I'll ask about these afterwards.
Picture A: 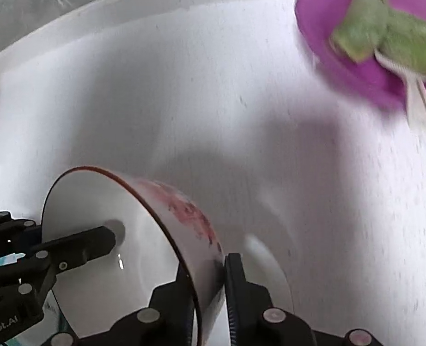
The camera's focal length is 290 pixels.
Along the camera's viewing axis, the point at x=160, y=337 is 0.067 m out.
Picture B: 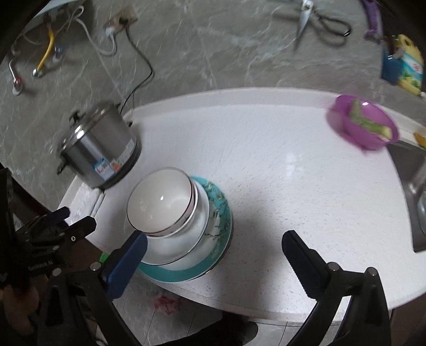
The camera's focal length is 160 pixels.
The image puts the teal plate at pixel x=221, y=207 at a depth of 0.265 m.
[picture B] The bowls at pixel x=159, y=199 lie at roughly 0.271 m from the camera.
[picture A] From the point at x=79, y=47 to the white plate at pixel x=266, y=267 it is 0.506 m.
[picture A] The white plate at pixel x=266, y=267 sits 0.256 m from the camera.
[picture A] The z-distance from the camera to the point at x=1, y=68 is 0.566 m.
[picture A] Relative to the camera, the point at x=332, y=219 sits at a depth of 0.251 m.
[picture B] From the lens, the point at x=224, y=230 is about 0.244 m away.
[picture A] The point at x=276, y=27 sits 0.333 m from the camera.
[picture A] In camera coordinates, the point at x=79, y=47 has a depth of 0.469 m.
